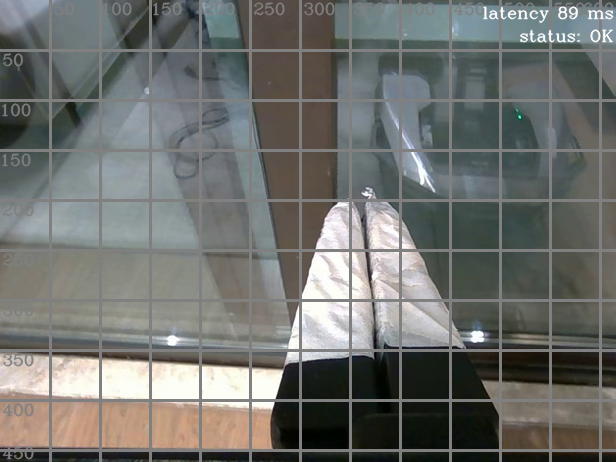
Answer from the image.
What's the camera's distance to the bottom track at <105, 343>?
84.9 cm
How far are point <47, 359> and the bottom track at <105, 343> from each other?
13.8 cm
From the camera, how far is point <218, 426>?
78.8 cm
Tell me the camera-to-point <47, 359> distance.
87.3 cm
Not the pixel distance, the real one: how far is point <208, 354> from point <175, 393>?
9.6 cm
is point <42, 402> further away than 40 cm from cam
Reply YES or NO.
YES
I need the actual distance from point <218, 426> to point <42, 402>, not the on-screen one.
36.1 cm
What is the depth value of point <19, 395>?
83.9 cm
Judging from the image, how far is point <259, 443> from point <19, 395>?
49.5 cm
